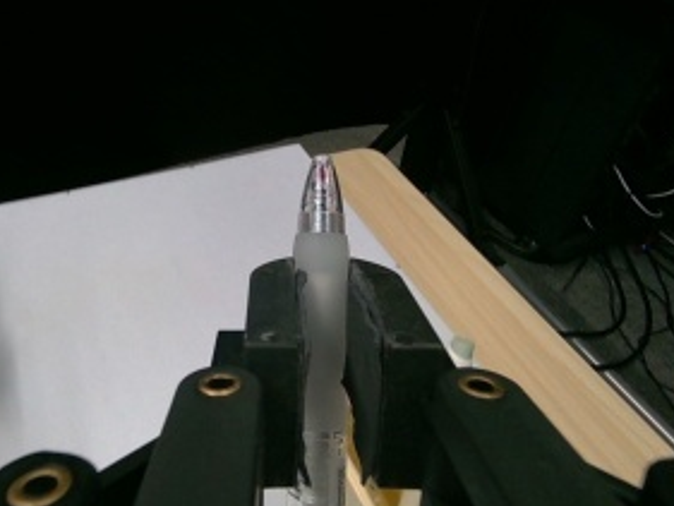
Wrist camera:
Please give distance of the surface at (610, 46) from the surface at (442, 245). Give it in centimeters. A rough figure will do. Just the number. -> 87
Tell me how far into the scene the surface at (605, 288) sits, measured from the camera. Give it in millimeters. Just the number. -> 1439
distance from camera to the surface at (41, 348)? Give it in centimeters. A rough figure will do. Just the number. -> 35
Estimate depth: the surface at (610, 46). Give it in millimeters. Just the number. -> 1140
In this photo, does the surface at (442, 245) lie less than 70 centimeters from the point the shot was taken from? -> yes
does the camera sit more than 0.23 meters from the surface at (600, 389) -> yes
